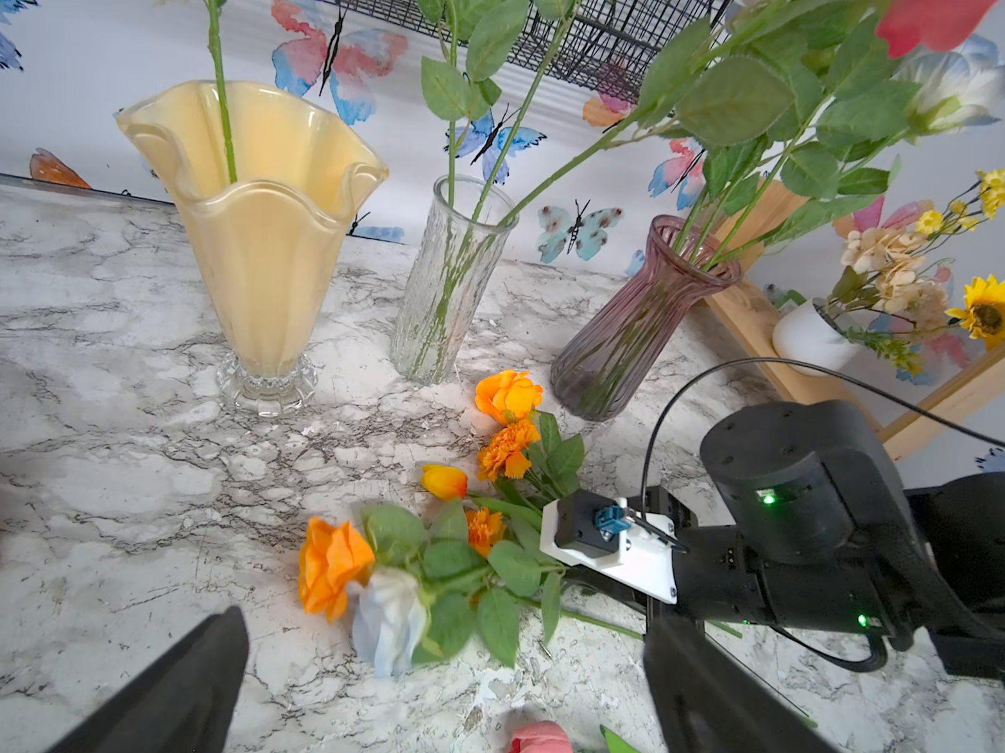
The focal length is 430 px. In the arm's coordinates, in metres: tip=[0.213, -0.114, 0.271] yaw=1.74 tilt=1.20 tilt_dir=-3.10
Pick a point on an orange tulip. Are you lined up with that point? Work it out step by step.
Orange tulip: pixel (443, 481)
Spot straight below the gripper: (323, 739)
Error right in the picture ≈ 0.070 m
Error up in the picture ≈ 0.171 m
Picture right, in the arm's axes = (cos(yaw), sin(yaw)) = (cos(1.74), sin(1.74)) = (-0.168, 0.986)
Picture up, in the arm's axes = (-sin(yaw), cos(yaw)) = (-0.986, -0.168)
Move = error right × picture right + error up × picture up = 0.070 × (-0.168, 0.986) + 0.171 × (-0.986, -0.168) = (-0.180, 0.040) m
Target = tip + move = (0.213, -0.114) + (-0.180, 0.040) = (0.033, -0.074) m
Distance to move = √((-0.180)² + 0.040²) = 0.184 m
Lined up (within 0.02 m)? 0.184 ≥ 0.02, so no
